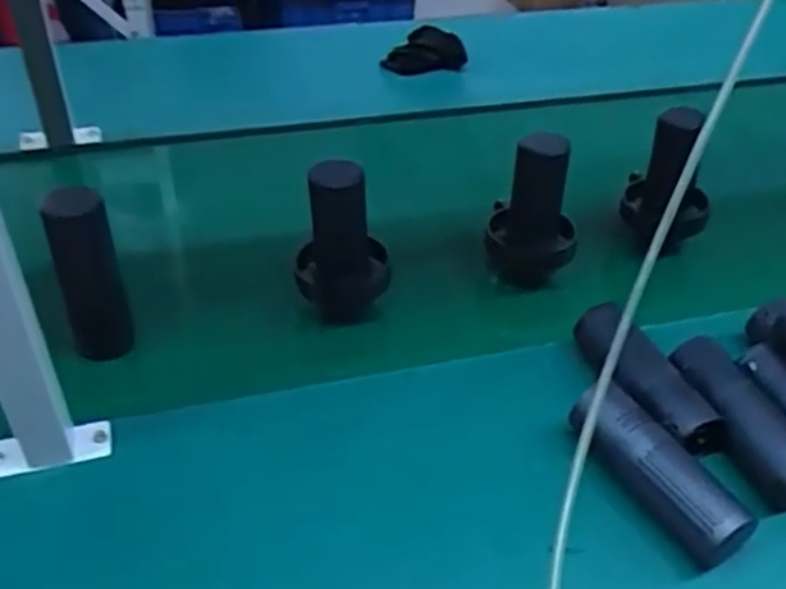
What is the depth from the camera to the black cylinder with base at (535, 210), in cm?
86.1
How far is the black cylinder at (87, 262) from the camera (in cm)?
75.3
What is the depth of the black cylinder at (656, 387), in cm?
74.0
